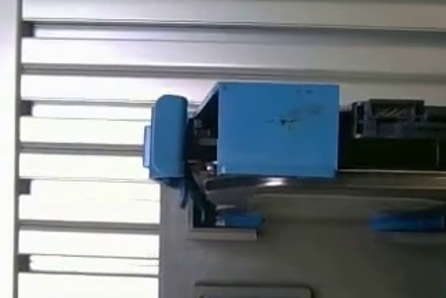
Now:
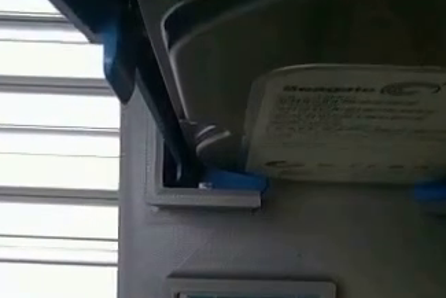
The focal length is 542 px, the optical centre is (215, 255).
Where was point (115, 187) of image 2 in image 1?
[157, 221]
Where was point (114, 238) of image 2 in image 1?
[156, 257]
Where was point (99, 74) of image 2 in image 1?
[145, 142]
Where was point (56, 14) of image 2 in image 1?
[115, 100]
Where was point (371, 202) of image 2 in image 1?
[337, 232]
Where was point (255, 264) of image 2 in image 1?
[256, 276]
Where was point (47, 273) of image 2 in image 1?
[108, 283]
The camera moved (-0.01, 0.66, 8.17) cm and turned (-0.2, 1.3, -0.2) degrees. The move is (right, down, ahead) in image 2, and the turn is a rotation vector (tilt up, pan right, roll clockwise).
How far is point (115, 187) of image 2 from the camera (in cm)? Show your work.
In image 1: (157, 221)
Lens distortion: small
Corrected for the turn = (157, 221) rotated by (0.2, -1.3, 0.2) degrees = (145, 219)
Disparity in y = 219 - 187 = 32 px
Pixels from centre = 219 - 255 = -36 px
Depth = (focal length * move down - pixels from centre * move ahead) / disparity = (542 * 0.66 - (-36) * 8.17) / 32 = (357.72 - (-294.12)) / 32 = 651.84 / 32 = 20.4 cm
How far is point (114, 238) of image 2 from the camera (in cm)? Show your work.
In image 1: (156, 257)
Lens distortion: small
Corrected for the turn = (156, 257) rotated by (0.2, -1.3, 0.2) degrees = (144, 255)
Disparity in x = 144 - 114 = 30 px
Pixels from centre = 144 - 215 = -71 px
Depth = (focal length * move right - pixels from centre * move ahead) / disparity = (542 * (-0.01) - (-71) * 8.17) / 30 = (-5.42 - (-580.07)) / 30 = 574.65 / 30 = 19.2 cm
